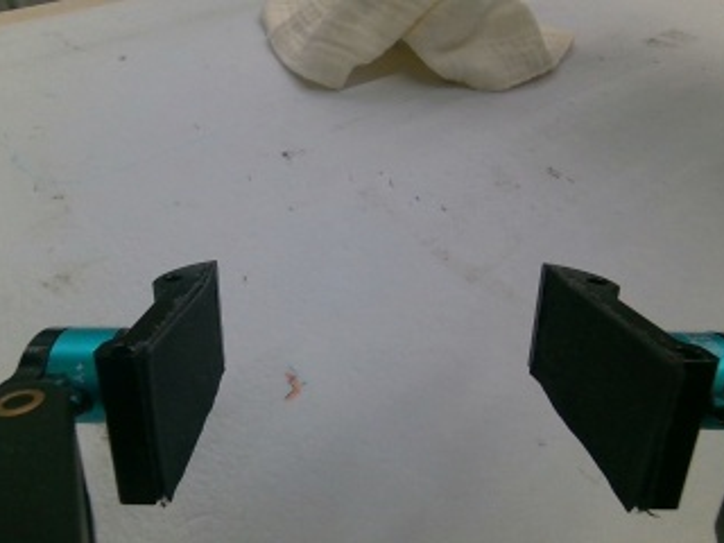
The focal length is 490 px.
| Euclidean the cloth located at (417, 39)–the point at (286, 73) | 8.8 cm |
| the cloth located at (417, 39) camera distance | 31.6 cm |
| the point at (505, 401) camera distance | 18.2 cm |
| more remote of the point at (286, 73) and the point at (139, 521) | the point at (286, 73) |
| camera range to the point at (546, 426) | 17.8 cm |
